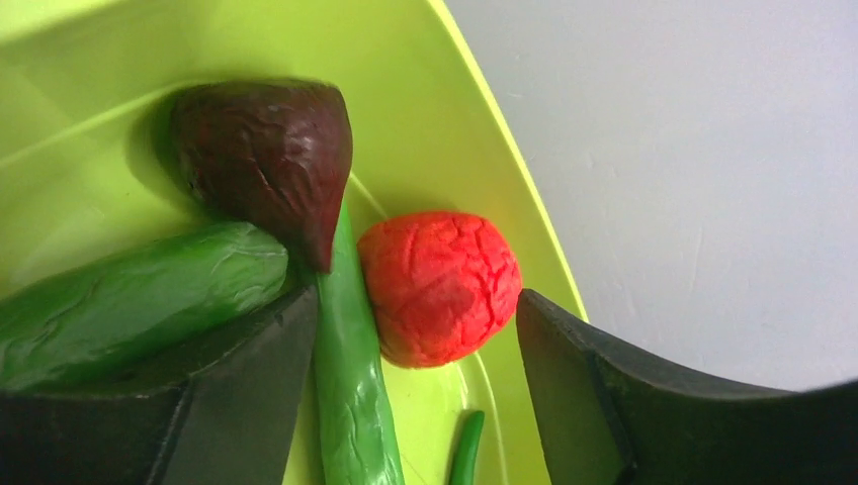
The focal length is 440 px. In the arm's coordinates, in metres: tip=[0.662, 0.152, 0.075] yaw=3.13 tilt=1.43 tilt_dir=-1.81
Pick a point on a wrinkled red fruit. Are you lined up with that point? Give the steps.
Wrinkled red fruit: at (442, 275)
Where the gripper would land if lowered straight down: (413, 298)
Offset right in the image ≈ 0.005 m
Offset up in the image ≈ 0.008 m
Image right, in the arm's axes = (cos(yaw), sin(yaw)) = (cos(3.13), sin(3.13)) = (-1.000, 0.012)
Image up, in the arm's axes = (-sin(yaw), cos(yaw)) = (-0.012, -1.000)
Move = offset right · image right + offset up · image up = 0.005 · (-1.000, 0.012) + 0.008 · (-0.012, -1.000) = (-0.005, -0.008) m
New position = tip + move = (0.662, 0.152) + (-0.005, -0.008) = (0.657, 0.144) m
Length of the move = √((-0.005)² + (-0.008)²) = 0.009 m
Lined up (within 0.02 m)? 0.009 < 0.02, so yes
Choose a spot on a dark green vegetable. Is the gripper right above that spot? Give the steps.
Dark green vegetable: at (108, 312)
Where the gripper would land if lowered straight down: (413, 298)
Offset right in the image ≈ -0.081 m
Offset up in the image ≈ -0.021 m
Image right, in the arm's axes = (cos(yaw), sin(yaw)) = (cos(3.13), sin(3.13)) = (-1.000, 0.012)
Image up, in the arm's axes = (-sin(yaw), cos(yaw)) = (-0.012, -1.000)
Move = offset right · image right + offset up · image up = -0.081 · (-1.000, 0.012) + (-0.021) · (-0.012, -1.000) = (0.081, 0.020) m
New position = tip + move = (0.662, 0.152) + (0.081, 0.020) = (0.743, 0.172) m
Length of the move = √(0.081² + 0.020²) = 0.083 m
Lined up (within 0.02 m)? 0.083 ≥ 0.02, so no
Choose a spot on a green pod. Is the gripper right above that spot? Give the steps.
Green pod: at (361, 462)
Where the gripper would land if lowered straight down: (413, 298)
Offset right in the image ≈ 0.010 m (measured in the arm's xy plane; from this camera angle, the point appears left of the landing spot)
Offset up in the image ≈ -0.052 m
Image right, in the arm's axes = (cos(yaw), sin(yaw)) = (cos(3.13), sin(3.13)) = (-1.000, 0.012)
Image up, in the arm's axes = (-sin(yaw), cos(yaw)) = (-0.012, -1.000)
Move = offset right · image right + offset up · image up = 0.010 · (-1.000, 0.012) + (-0.052) · (-0.012, -1.000) = (-0.009, 0.052) m
New position = tip + move = (0.662, 0.152) + (-0.009, 0.052) = (0.653, 0.204) m
Length of the move = √((-0.009)² + 0.052²) = 0.053 m
Lined up (within 0.02 m)? 0.053 ≥ 0.02, so no
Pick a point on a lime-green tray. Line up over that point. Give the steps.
Lime-green tray: at (439, 138)
Where the gripper would land if lowered straight down: (413, 298)
Offset right in the image ≈ -0.001 m
Offset up in the image ≈ 0.063 m
Image right, in the arm's axes = (cos(yaw), sin(yaw)) = (cos(3.13), sin(3.13)) = (-1.000, 0.012)
Image up, in the arm's axes = (-sin(yaw), cos(yaw)) = (-0.012, -1.000)
Move = offset right · image right + offset up · image up = -0.001 · (-1.000, 0.012) + 0.063 · (-0.012, -1.000) = (0.000, -0.063) m
New position = tip + move = (0.662, 0.152) + (0.000, -0.063) = (0.662, 0.089) m
Length of the move = √(0.000² + (-0.063)²) = 0.063 m
Lined up before moving (within 0.02 m)? 0.063 ≥ 0.02, so no
